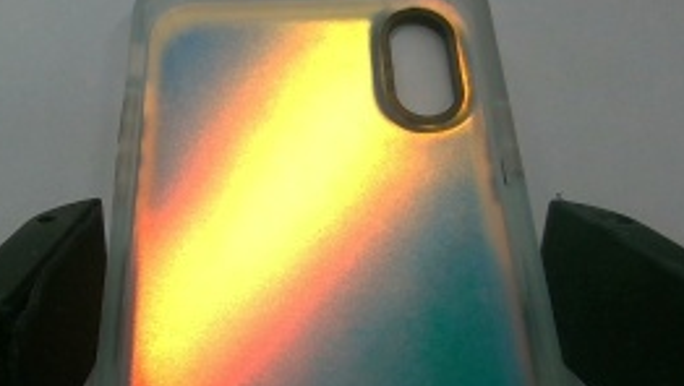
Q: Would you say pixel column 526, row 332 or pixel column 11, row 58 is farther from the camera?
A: pixel column 11, row 58
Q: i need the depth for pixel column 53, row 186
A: 10.7 cm
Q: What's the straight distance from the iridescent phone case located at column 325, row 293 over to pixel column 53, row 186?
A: 6.2 cm
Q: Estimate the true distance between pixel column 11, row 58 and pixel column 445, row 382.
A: 11.2 cm
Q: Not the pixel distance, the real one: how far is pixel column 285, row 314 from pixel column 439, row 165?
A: 3.5 cm
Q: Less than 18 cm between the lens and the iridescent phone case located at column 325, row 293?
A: yep
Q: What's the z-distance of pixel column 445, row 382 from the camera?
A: 8.1 cm
